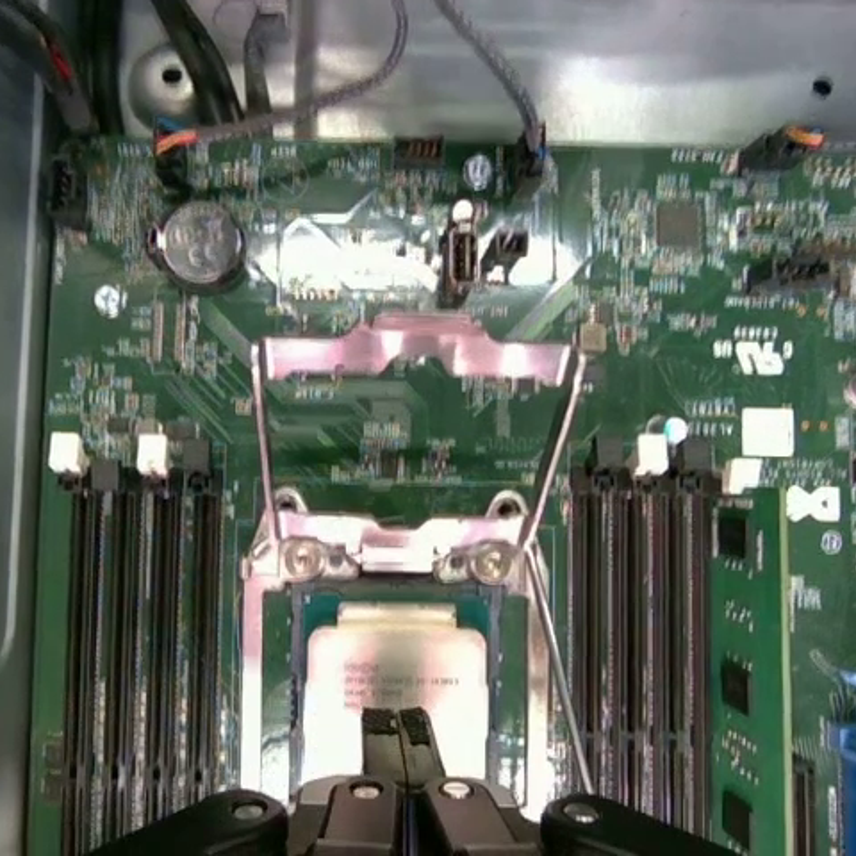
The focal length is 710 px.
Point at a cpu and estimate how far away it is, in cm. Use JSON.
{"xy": [395, 671], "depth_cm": 16.6}
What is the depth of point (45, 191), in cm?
17.9
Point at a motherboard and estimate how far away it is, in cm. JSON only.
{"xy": [382, 428], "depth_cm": 17.8}
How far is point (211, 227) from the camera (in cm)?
17.6
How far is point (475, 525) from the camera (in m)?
0.17
